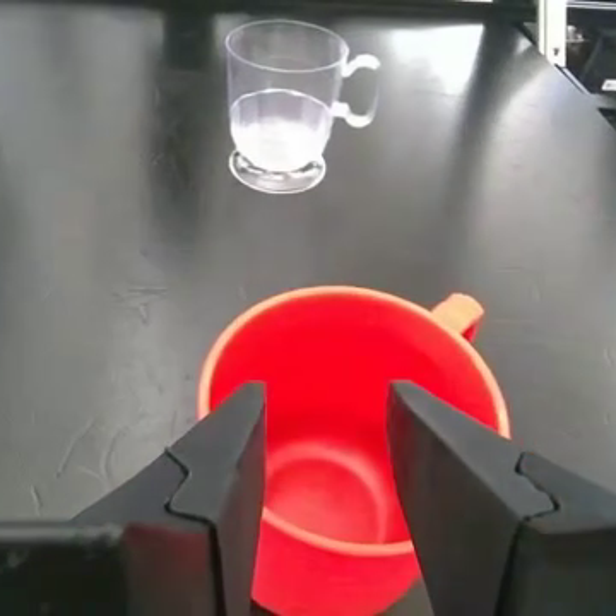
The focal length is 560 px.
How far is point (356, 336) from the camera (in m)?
0.183
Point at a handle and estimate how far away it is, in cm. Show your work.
Position in the image: (466, 310)
Opposite edges: (442, 303), (478, 323)
Span in the image = sqrt((478 - 442)**2 + (323 - 303)**2) = 41 px
Actual span ~ 1.4 cm
Distance from the camera = focal length * actual span / span in the image = 560 * 1.4 / 41 = 19.1 cm
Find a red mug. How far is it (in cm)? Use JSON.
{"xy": [332, 341], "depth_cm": 18.6}
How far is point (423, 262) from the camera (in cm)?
33.0
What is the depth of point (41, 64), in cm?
46.4
